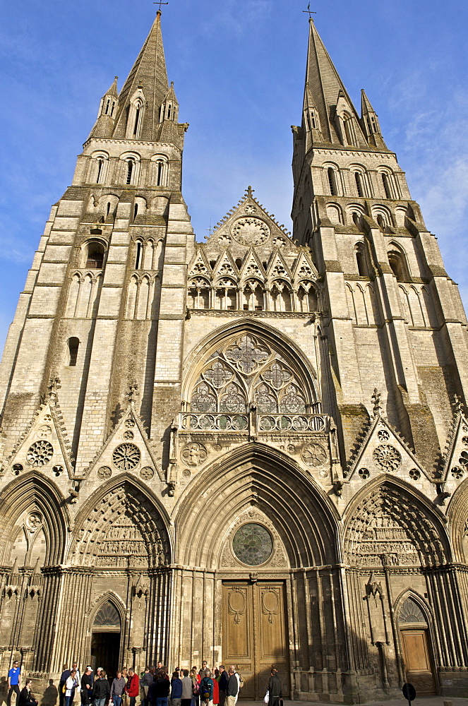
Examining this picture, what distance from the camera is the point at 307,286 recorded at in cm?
1923

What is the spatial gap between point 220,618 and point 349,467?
5219mm

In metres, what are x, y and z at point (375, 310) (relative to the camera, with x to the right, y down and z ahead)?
(5.14, -1.52, 18.72)

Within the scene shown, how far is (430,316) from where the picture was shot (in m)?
18.9

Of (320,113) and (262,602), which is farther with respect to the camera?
(320,113)

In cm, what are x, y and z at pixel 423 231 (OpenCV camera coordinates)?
(761, -490, 2081)

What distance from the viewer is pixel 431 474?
14320 mm

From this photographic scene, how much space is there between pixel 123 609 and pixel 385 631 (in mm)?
6586

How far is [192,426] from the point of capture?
15273 millimetres

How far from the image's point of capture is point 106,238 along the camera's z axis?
19.7m

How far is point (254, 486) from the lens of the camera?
14883 mm

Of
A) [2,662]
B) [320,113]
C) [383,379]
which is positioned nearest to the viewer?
[2,662]

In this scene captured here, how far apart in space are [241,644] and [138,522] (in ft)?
13.6

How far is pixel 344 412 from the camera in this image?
15.5m

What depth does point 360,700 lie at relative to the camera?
11648 mm

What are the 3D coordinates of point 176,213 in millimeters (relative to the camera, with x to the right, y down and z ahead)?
(-2210, -5388, 19984)

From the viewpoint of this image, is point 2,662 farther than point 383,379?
No

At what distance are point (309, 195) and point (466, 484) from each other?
14656 millimetres

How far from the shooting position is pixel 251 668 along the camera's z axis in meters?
13.1

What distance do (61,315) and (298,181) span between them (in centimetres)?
1585

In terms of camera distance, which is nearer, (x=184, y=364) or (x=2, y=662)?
(x=2, y=662)

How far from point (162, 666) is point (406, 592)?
6.48 m

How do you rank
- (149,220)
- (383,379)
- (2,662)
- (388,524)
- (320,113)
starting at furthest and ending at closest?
1. (320,113)
2. (149,220)
3. (383,379)
4. (388,524)
5. (2,662)
